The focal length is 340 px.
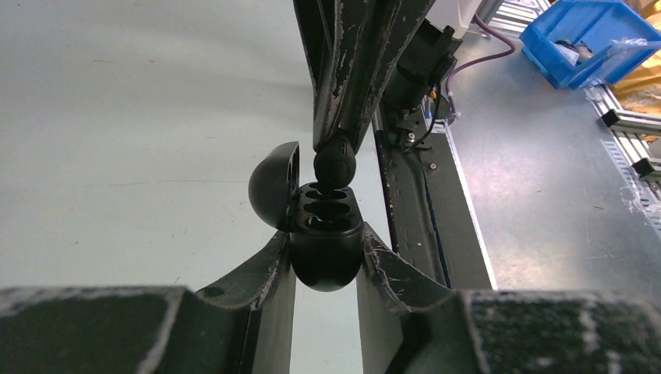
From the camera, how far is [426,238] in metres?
0.433

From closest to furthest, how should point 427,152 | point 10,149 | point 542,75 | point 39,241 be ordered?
1. point 39,241
2. point 10,149
3. point 427,152
4. point 542,75

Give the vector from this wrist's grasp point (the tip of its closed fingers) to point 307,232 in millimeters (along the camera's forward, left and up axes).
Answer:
(-48, 6, 5)

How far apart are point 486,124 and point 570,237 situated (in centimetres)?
22.1

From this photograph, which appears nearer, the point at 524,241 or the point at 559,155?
the point at 524,241

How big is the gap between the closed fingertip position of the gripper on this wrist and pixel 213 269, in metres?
0.250

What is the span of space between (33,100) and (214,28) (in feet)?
0.900

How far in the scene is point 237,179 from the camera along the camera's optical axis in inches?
16.43

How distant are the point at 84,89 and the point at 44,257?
0.229m

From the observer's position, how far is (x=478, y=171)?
518 millimetres

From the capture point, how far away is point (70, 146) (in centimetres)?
38.9

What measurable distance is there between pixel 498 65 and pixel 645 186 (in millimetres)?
346

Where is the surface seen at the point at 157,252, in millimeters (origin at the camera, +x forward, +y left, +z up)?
(350, 185, -69)

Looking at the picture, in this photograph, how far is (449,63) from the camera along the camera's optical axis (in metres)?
0.442

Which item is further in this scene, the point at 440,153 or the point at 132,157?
the point at 440,153

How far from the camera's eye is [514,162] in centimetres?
54.7

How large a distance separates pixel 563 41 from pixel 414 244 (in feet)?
2.220

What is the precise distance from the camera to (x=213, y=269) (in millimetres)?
355

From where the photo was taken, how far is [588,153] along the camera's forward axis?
0.607m

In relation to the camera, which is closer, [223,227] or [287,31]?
[223,227]

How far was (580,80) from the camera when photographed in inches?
26.63

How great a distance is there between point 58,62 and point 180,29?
175 mm

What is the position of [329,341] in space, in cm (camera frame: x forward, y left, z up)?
(34.4, 0.4, -15.9)

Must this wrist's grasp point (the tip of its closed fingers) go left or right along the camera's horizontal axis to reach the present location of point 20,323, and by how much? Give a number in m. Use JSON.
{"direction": "left", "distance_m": 0.028}

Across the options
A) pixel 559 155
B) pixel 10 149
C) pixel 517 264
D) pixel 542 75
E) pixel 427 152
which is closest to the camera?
pixel 10 149

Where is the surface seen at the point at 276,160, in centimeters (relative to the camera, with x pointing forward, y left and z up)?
(10.9, 1.8, 0.9)

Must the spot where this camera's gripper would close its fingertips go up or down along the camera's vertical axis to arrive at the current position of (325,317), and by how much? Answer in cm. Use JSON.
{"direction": "down", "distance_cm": 11.9}
